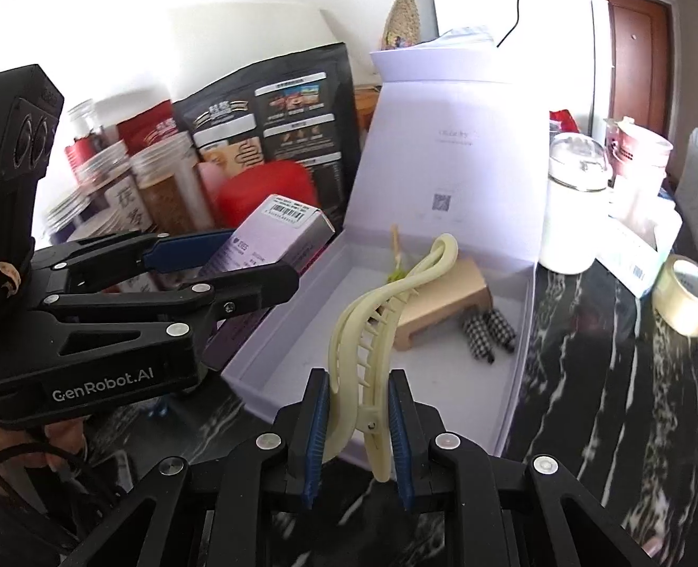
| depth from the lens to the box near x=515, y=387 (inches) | 8.2 |
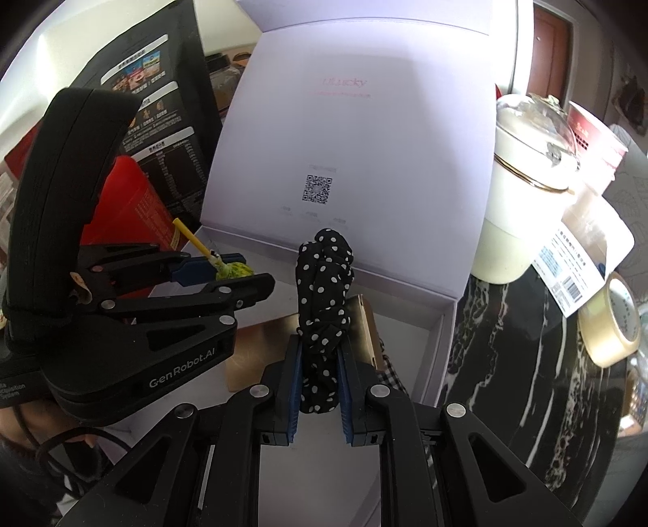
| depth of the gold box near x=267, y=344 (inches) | 5.9 |
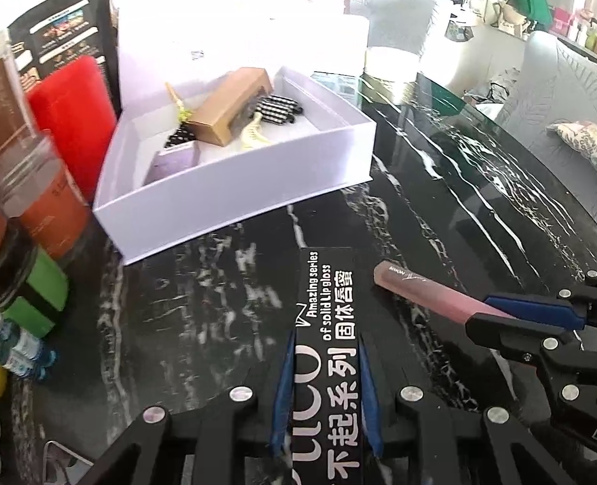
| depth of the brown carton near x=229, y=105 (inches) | 10.8 |
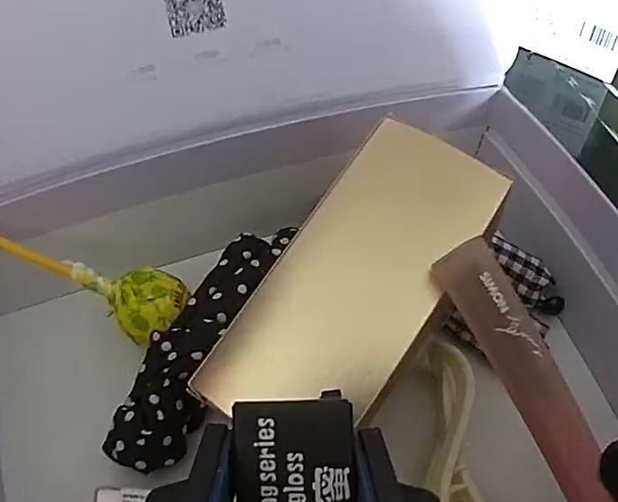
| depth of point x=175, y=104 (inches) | 6.6 |
